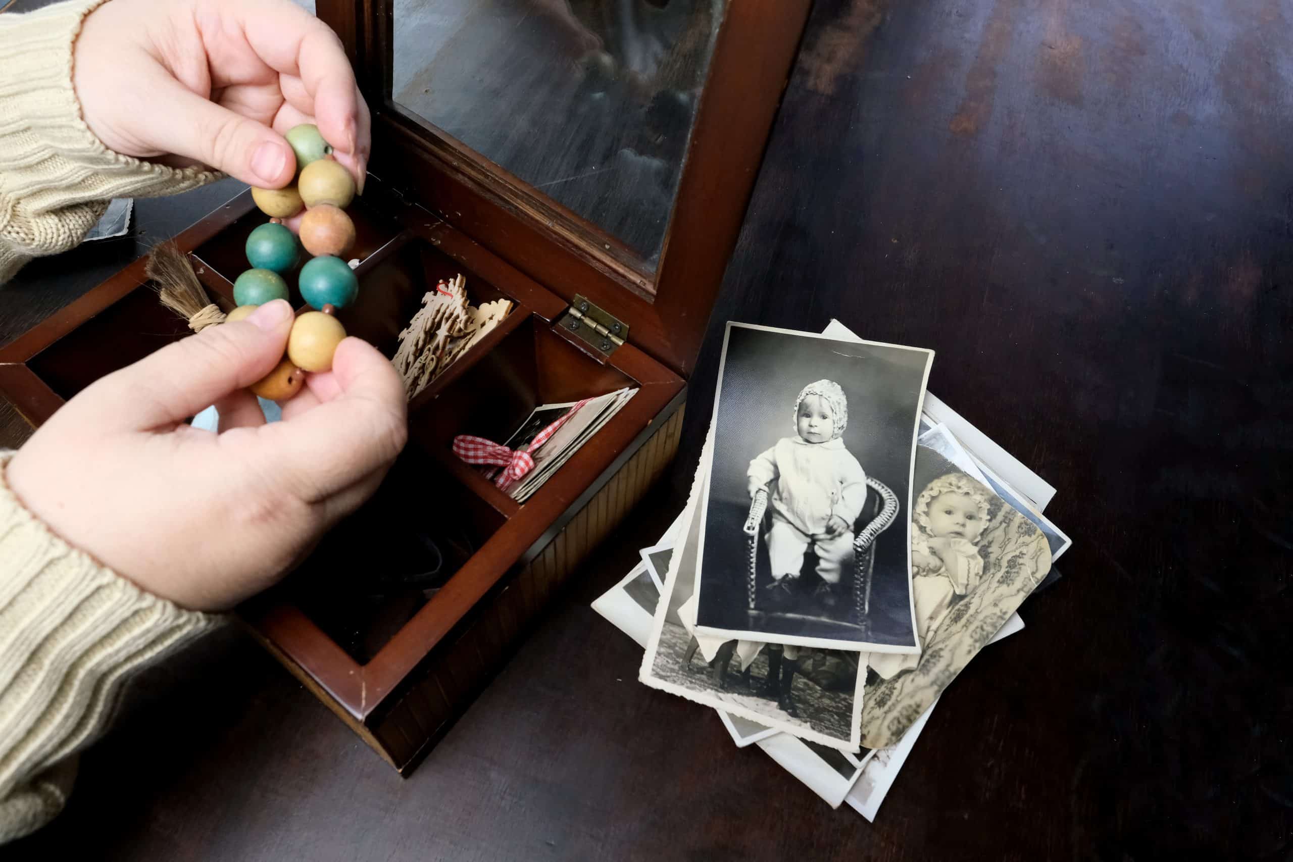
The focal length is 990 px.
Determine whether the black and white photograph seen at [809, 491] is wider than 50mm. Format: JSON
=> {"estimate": true}
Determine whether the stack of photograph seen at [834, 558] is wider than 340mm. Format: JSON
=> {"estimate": false}
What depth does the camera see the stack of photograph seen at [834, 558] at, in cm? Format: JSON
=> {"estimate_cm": 39.2}
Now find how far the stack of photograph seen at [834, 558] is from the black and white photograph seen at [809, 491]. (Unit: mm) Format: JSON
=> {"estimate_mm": 30}
